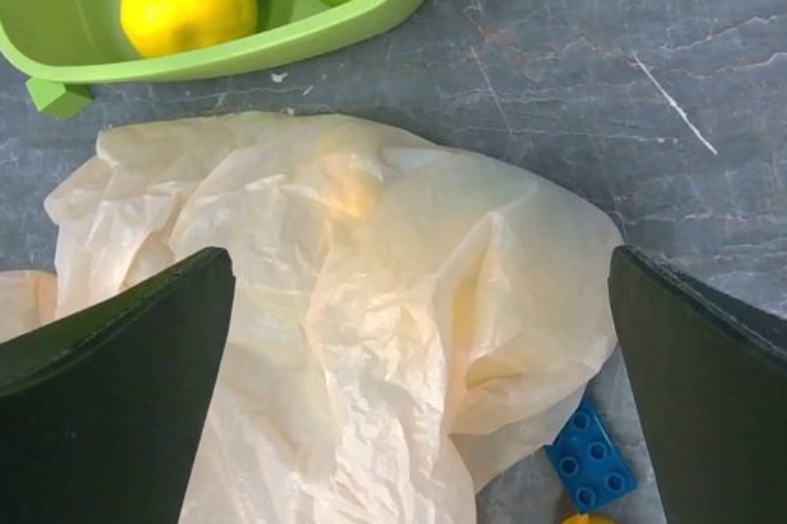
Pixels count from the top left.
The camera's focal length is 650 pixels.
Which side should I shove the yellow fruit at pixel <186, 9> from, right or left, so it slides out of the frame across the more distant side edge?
left
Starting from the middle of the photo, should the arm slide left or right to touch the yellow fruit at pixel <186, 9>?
left
